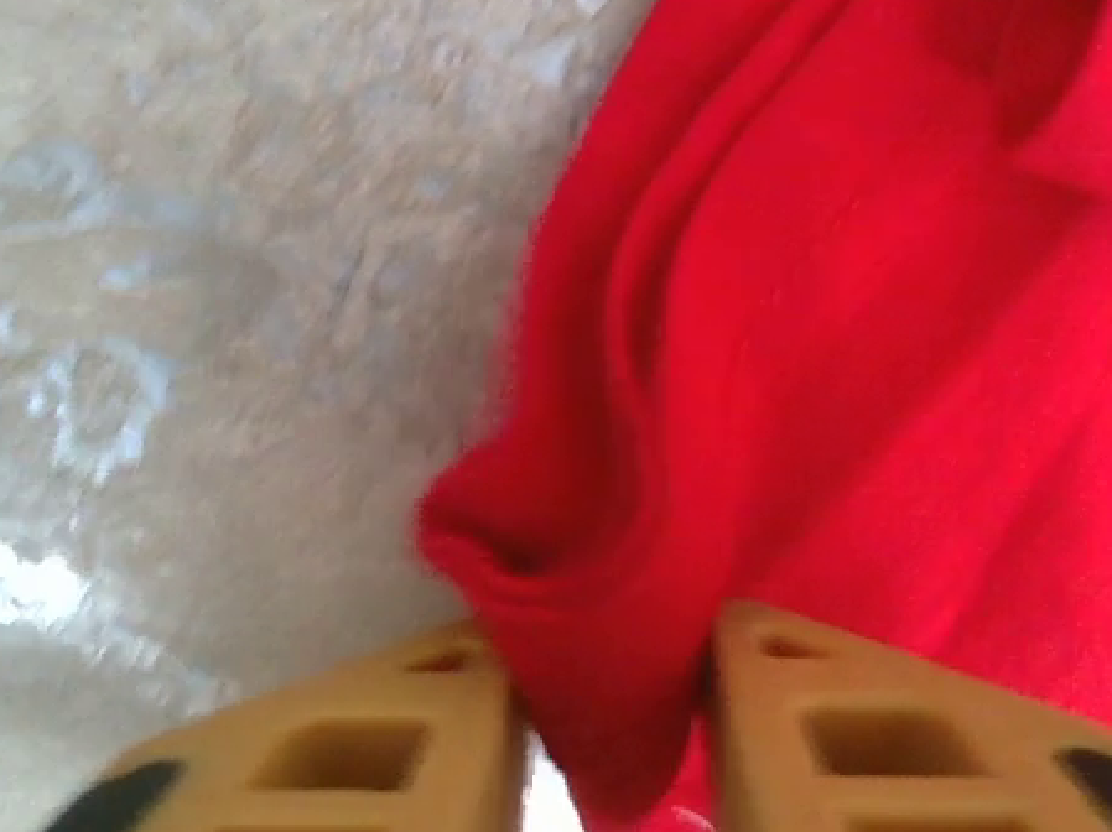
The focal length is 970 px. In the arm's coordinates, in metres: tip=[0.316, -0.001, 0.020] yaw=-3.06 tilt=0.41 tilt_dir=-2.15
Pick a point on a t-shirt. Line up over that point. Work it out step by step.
T-shirt: at (860, 276)
Spot straight below the gripper: (610, 645)
Gap right in the image ≈ 0.024 m
Gap up in the image ≈ 0.035 m
Image right, in the arm's axes = (cos(yaw), sin(yaw)) = (cos(-3.06), sin(-3.06)) = (-0.997, -0.082)
Image up, in the arm's axes = (-sin(yaw), cos(yaw)) = (0.082, -0.997)
Move = gap right * image right + gap up * image up = 0.024 * (-0.997, -0.082) + 0.035 * (0.082, -0.997) = (-0.021, -0.037) m
New position = tip + move = (0.316, -0.001) + (-0.021, -0.037) = (0.295, -0.038) m
Length of the move = sqrt((-0.021)^2 + (-0.037)^2) = 0.043 m
Lined up to begin with (within 0.02 m)? 0.043 >= 0.02, so no
